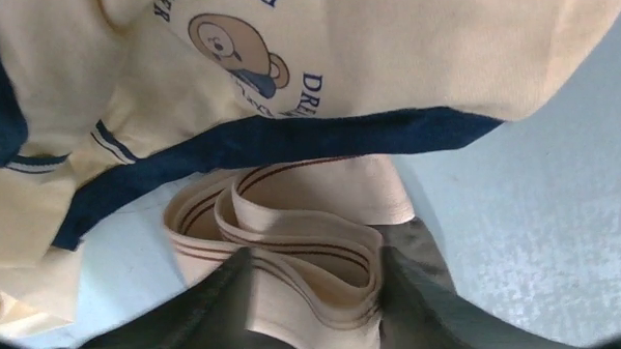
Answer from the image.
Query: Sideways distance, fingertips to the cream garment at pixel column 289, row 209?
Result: left by 8 mm
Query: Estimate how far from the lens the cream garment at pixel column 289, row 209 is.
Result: 142 mm
